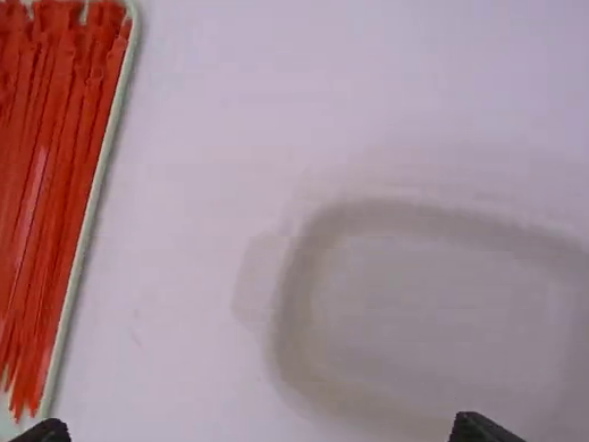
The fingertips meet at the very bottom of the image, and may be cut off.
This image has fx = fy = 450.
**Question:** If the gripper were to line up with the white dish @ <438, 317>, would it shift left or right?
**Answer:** right

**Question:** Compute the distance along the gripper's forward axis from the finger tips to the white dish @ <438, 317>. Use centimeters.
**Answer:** 17.2 cm

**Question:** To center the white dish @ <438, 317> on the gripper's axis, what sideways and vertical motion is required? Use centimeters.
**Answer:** right by 11.3 cm, down by 7.2 cm

